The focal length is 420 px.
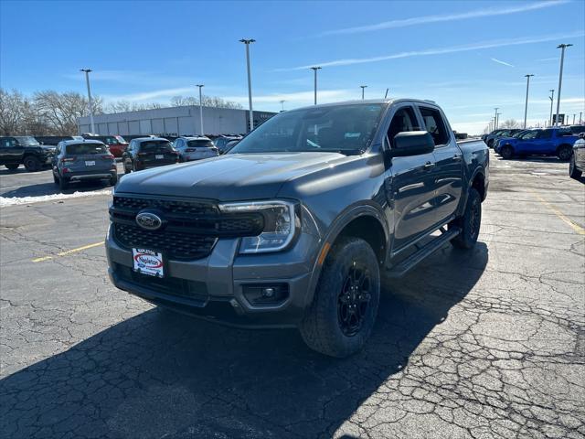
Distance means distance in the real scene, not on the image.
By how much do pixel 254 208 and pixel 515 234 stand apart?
5.91 m

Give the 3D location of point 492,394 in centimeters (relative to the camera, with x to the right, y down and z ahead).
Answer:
(127, 111, 268)

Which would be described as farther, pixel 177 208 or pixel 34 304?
pixel 34 304

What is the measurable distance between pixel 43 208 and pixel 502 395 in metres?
11.1

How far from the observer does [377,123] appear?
12.3 feet

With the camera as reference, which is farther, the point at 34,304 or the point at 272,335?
the point at 34,304

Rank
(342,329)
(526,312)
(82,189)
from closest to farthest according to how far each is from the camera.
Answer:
(342,329) → (526,312) → (82,189)

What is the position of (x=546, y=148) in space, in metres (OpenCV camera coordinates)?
(14.93, -4.17, 24.91)

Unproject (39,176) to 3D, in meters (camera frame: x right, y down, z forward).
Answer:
(-11.87, -2.00, 19.86)

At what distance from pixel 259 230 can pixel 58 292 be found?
3.25m

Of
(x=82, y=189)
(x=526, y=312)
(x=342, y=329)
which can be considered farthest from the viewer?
(x=82, y=189)

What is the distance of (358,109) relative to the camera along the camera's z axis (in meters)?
4.08

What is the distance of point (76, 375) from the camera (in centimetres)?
302

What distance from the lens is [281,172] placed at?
285 centimetres

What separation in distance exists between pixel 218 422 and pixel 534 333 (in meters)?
2.64

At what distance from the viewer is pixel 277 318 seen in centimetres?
260

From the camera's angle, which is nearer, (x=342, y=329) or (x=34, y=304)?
(x=342, y=329)

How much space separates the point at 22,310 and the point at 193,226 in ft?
8.73

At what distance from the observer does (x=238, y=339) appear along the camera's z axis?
3500 mm

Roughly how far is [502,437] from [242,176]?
6.95 feet

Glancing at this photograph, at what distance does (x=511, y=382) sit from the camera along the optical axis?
280 centimetres

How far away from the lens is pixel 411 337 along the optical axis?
11.4ft

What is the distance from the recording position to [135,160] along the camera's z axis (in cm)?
1603
